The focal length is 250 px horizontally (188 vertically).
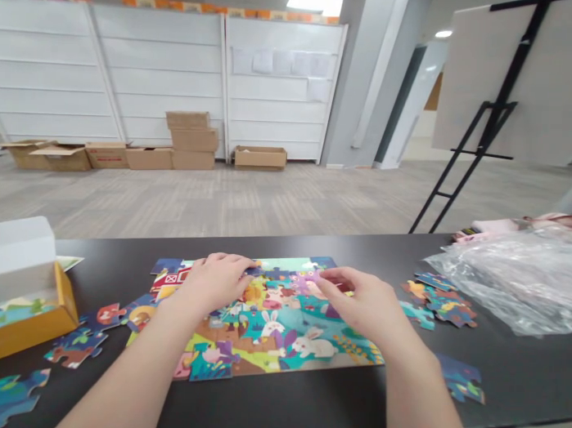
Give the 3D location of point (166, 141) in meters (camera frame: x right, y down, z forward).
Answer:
(-1.250, -1.008, 2.548)

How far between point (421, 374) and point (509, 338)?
0.775 ft

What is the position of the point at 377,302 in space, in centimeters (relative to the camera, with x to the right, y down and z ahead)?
(9.4, 12.1, 27.3)

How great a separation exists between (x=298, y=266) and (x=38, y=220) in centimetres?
48.5

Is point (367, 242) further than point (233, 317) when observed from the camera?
Yes

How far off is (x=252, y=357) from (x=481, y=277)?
0.407 m

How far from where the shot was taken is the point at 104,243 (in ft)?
4.596

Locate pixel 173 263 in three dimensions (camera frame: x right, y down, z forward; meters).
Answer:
(-0.200, 0.115, 0.434)

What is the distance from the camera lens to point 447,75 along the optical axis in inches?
39.95

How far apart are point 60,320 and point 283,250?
1364 millimetres

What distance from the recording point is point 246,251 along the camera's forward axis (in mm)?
1606

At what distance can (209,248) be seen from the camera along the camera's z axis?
1.507m

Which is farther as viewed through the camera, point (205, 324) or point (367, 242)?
point (367, 242)

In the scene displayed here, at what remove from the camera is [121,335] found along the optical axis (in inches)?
11.66

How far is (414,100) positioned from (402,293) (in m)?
3.267

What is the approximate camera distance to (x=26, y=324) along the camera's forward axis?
9.97 inches

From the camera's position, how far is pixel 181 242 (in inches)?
57.07

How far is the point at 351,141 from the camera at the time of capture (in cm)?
297.4

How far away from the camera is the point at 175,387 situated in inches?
10.17

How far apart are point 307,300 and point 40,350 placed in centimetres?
33.7
